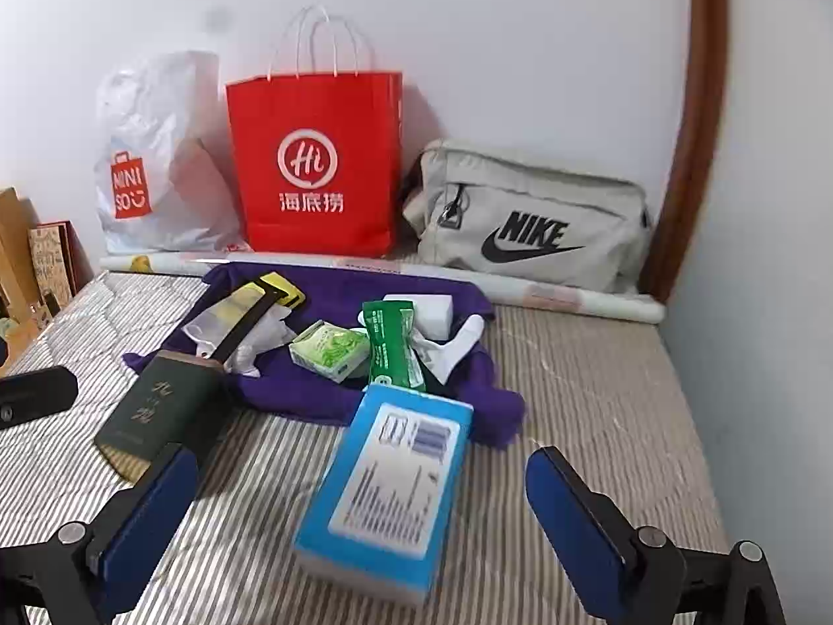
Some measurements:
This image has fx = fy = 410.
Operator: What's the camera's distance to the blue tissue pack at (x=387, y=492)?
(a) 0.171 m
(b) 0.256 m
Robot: b
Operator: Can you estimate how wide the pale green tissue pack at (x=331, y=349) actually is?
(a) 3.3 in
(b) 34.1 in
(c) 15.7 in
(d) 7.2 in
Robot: a
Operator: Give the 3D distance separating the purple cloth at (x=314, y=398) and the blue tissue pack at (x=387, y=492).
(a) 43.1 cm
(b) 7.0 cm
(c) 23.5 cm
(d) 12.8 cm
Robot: d
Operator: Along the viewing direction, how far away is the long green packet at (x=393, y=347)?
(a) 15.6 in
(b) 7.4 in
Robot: a
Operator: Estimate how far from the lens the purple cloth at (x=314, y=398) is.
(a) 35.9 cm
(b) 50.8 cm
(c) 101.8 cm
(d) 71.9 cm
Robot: a
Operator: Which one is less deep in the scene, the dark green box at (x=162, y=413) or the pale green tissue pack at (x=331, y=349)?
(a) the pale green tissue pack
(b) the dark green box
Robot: b
